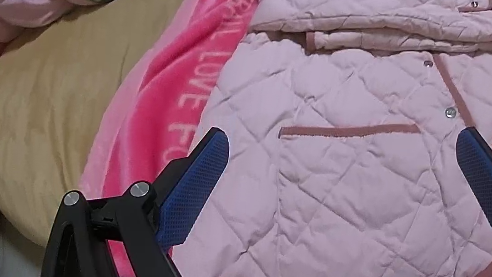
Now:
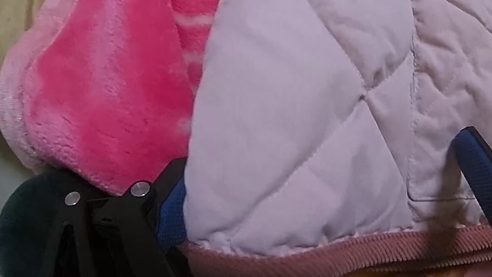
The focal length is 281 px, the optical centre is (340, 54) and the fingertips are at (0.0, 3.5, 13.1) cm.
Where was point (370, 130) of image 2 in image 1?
[247, 266]
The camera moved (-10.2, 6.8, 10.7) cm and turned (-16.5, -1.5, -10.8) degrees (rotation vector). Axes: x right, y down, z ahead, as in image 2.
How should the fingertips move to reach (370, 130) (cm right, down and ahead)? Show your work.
In image 1: (247, 266)
Lens distortion: too large to triangulate
Estimated depth ≈ 9.8 cm
Right of the camera = (x - centre x) * depth / focal length = (370 - 340) * 9.8 / 281 = 1.0 cm
Down from the camera = (y - centre y) * depth / focal length = (130 - 54) * 9.8 / 281 = 2.7 cm
From the fingertips = (right, down, depth) - fingertips = (1.0, 2.7, 9.8) - (0.0, 3.5, 13.1) = (1.0, -0.8, -3.3) cm
Between the fingers? maybe
